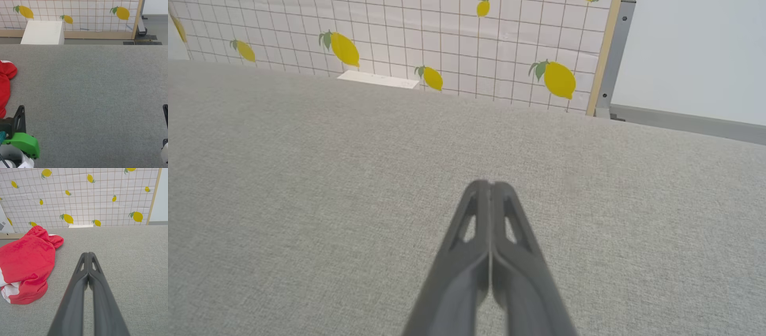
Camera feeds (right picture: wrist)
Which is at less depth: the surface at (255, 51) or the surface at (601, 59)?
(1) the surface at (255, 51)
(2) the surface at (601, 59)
(2)
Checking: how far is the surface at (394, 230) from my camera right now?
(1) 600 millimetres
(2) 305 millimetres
(2)
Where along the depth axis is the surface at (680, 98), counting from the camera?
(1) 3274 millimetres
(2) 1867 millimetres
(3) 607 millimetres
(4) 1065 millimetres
(4)
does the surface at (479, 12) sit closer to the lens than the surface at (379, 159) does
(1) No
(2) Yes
(1)
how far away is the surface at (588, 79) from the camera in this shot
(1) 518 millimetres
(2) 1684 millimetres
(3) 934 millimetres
(3)
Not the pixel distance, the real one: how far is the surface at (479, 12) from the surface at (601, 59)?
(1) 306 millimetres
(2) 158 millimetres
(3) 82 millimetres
(1)
